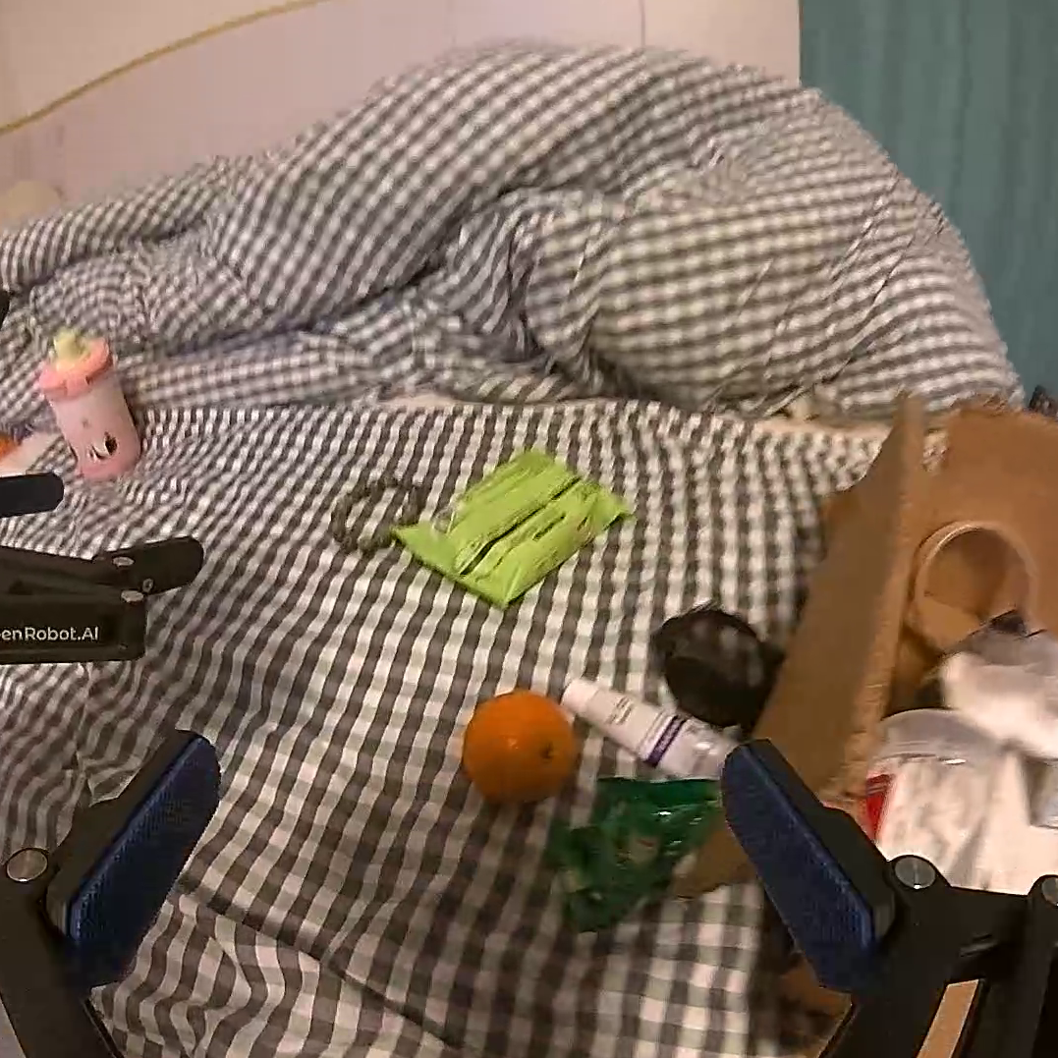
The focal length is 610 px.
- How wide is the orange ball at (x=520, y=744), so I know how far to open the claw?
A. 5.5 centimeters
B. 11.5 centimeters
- A
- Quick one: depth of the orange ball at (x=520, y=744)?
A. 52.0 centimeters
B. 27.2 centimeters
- B
